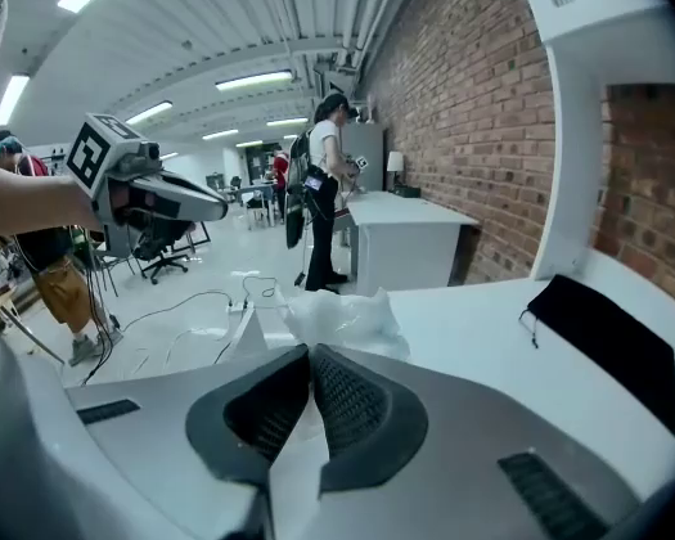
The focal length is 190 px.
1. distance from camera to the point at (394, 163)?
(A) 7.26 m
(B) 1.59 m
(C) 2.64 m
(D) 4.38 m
(B)
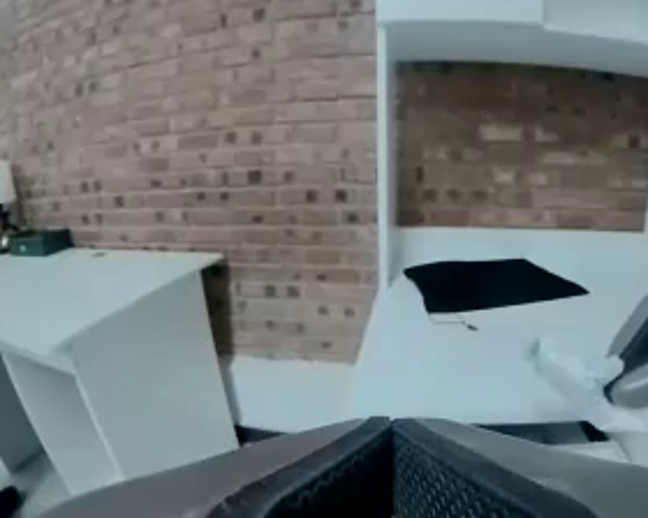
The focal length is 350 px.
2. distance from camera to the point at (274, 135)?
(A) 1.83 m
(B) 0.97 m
(B)
